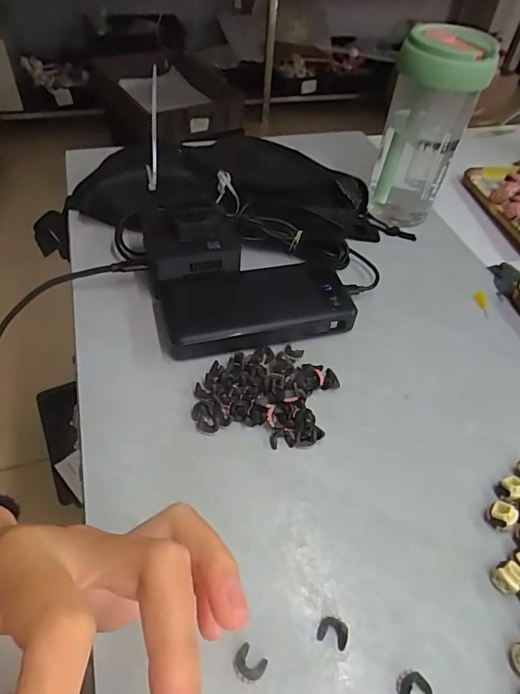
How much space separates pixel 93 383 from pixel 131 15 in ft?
7.986

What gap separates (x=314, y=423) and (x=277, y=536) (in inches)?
3.20

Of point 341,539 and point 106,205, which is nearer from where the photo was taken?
point 341,539

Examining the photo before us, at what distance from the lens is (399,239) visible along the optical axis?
0.488 m

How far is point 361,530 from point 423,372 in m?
0.146

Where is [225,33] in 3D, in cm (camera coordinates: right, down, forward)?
(-17.4, -157.8, 229.2)

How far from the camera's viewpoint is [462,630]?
9.92 inches

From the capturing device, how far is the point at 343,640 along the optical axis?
24.5 centimetres

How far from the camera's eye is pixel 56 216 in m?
0.505

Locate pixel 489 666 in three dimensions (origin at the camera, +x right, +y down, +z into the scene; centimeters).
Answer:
(12.2, 16.9, 24.2)

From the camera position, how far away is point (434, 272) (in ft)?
1.536

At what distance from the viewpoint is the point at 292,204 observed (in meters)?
0.446

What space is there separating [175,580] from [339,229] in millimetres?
382

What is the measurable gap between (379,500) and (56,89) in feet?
7.715

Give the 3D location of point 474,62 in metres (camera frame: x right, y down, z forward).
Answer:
(0.181, -0.240, 0.384)

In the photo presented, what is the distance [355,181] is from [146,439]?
0.344 m

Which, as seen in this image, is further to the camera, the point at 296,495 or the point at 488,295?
the point at 488,295

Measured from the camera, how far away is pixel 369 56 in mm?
2443

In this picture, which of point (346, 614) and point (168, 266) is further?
point (168, 266)

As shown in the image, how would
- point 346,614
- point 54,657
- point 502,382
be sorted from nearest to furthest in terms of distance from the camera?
point 54,657 → point 346,614 → point 502,382

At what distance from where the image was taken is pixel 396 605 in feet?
0.850

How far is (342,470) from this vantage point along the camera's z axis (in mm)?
313

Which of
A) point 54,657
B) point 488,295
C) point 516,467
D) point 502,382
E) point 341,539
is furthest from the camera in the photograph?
point 488,295
